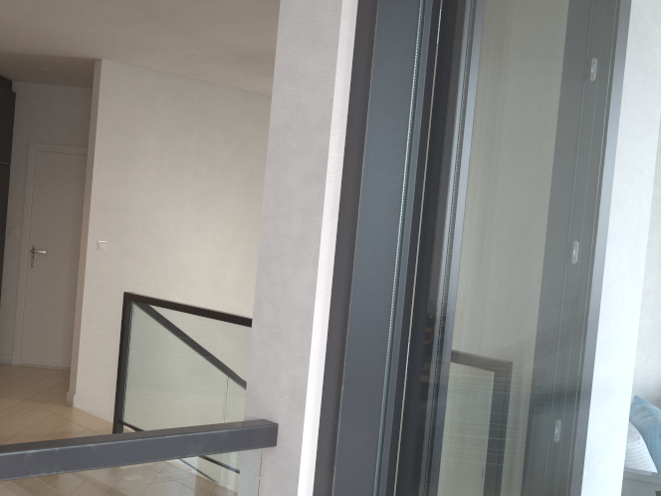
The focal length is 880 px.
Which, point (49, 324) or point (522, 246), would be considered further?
point (49, 324)

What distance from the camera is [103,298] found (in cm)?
694

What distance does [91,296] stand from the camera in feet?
22.5

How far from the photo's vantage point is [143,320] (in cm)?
586

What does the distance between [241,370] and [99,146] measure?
8.62ft

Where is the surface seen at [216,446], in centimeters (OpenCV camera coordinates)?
(-23, 40, 177)

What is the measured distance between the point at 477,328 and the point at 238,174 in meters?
6.19

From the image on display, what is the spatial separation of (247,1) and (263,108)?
3220 mm

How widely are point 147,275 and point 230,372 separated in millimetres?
2307

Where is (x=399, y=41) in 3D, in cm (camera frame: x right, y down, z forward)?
(14, -43, 185)

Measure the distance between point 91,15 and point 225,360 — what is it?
2224 mm

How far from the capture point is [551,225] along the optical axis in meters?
1.62

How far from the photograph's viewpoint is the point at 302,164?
1875 millimetres

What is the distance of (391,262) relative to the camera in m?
1.89

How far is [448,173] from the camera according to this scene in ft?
5.92

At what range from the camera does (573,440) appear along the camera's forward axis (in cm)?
156

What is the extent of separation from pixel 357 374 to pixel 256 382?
9.8 inches

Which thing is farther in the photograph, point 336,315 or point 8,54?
point 8,54

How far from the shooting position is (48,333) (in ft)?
27.7

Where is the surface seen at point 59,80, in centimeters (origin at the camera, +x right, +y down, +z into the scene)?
(-248, -153, 810)

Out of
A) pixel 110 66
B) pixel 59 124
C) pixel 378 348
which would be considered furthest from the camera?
pixel 59 124

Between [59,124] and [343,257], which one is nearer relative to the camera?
[343,257]

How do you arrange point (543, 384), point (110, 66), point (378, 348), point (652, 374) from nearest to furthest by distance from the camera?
point (652, 374), point (543, 384), point (378, 348), point (110, 66)
